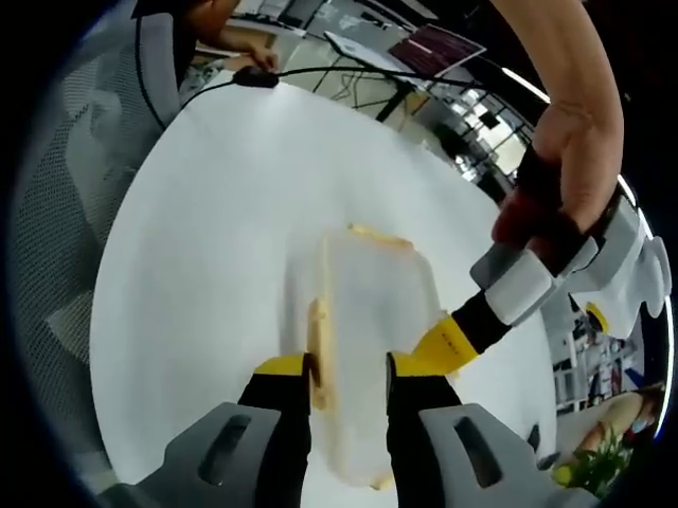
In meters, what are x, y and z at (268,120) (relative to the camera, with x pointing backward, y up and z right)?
(-0.288, 0.216, -0.126)

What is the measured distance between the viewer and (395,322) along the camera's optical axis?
0.23 m

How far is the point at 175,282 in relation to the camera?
136mm

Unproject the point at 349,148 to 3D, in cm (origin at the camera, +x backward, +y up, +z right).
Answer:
(-36.1, 19.1, 0.1)

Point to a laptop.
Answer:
[429, 48]

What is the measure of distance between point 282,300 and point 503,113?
5.95m

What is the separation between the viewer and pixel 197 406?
0.340ft

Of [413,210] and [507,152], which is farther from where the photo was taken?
[507,152]

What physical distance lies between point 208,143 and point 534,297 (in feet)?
1.07

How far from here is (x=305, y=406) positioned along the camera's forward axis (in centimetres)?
7.0

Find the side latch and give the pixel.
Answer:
[319, 354]

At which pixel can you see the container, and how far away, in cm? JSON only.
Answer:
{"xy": [371, 318], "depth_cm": 22.0}

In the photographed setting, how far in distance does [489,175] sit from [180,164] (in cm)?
481.9

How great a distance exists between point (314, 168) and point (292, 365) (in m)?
0.26

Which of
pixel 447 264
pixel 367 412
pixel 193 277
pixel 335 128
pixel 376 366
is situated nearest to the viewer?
pixel 193 277

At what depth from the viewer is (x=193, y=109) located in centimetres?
21.8

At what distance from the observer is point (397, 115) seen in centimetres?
333.0

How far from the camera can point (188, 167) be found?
0.18 metres

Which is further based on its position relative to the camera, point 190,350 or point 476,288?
point 476,288

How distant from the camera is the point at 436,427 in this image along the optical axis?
0.05m
